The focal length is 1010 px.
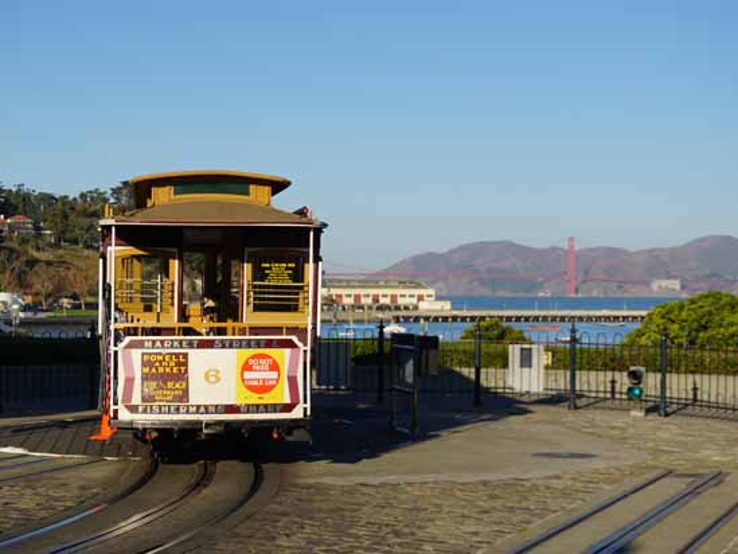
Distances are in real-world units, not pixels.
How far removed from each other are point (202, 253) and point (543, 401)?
43.3 ft

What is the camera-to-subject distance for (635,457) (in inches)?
669

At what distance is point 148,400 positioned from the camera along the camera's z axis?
13.7m

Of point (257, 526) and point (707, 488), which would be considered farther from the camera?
point (707, 488)

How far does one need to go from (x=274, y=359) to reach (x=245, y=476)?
1.77 meters

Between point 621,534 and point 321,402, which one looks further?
point 321,402

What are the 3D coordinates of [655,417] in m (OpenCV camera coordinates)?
(6.44, 3.16, 23.00)

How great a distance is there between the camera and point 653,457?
17.0 metres

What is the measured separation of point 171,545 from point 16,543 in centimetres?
153

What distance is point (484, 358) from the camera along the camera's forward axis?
33.2 m

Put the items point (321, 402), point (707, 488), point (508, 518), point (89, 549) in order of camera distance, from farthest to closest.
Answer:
point (321, 402) > point (707, 488) > point (508, 518) > point (89, 549)

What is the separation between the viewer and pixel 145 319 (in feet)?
49.9

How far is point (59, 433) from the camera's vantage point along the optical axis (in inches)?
742

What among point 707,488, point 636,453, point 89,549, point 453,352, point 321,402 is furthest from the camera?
point 453,352

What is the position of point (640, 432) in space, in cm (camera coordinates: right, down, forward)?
(542, 310, 2040)

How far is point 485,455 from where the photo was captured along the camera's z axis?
1702 centimetres

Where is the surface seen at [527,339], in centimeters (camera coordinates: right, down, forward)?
(551, 218, 3531)

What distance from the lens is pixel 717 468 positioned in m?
16.0

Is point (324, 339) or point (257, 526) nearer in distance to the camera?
point (257, 526)

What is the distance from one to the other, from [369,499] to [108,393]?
4266 mm

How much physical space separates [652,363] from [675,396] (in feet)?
12.2

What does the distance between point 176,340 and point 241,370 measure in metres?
0.98

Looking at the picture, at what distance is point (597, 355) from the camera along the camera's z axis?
3239 centimetres
